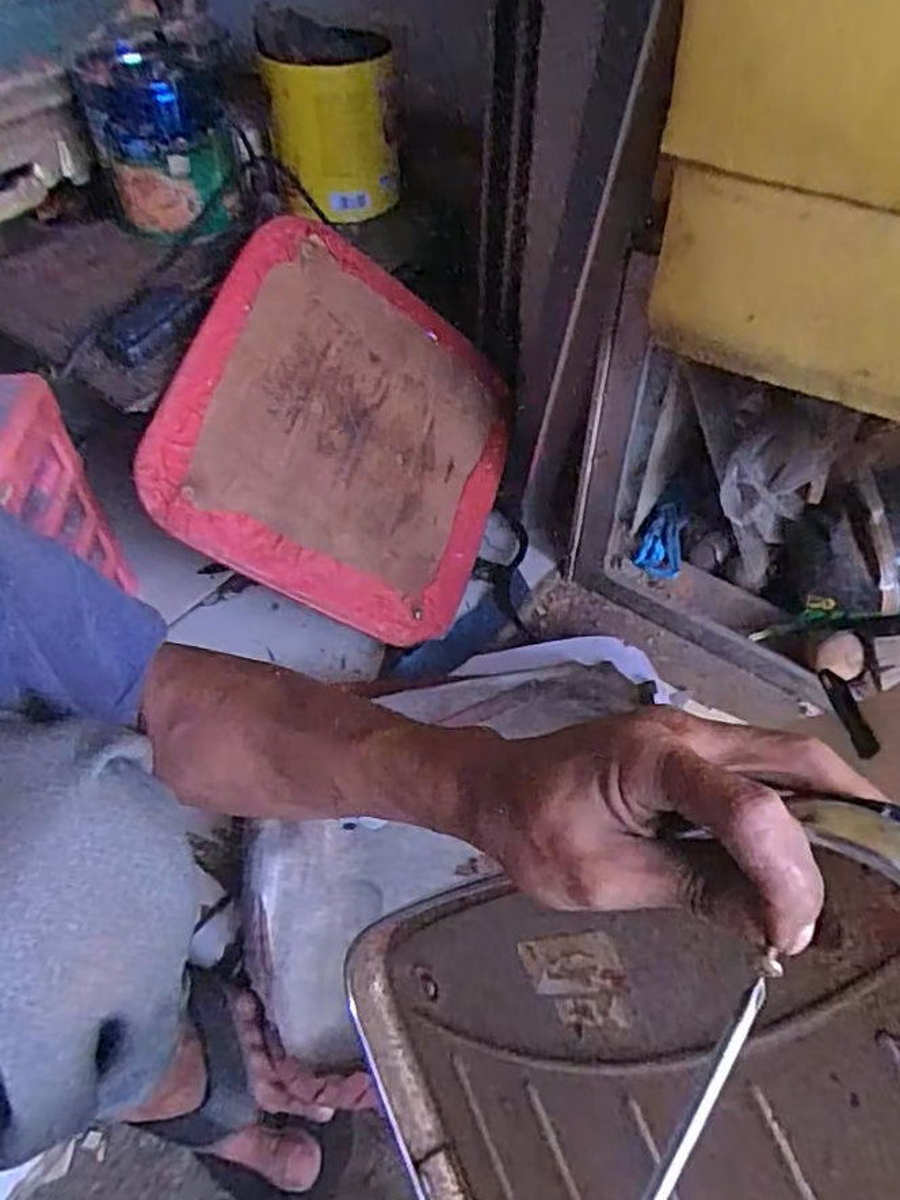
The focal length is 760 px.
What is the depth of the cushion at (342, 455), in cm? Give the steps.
Edge pixels: (184, 356), (492, 511)
Real size ≈ 35.3 cm
Size in pixels = √((492 - 184)² + (511 - 356)²) = 345 px
Distance from the camera = focal length · real size / size in pixels = 760 · 35.3 / 345 = 77.8 cm
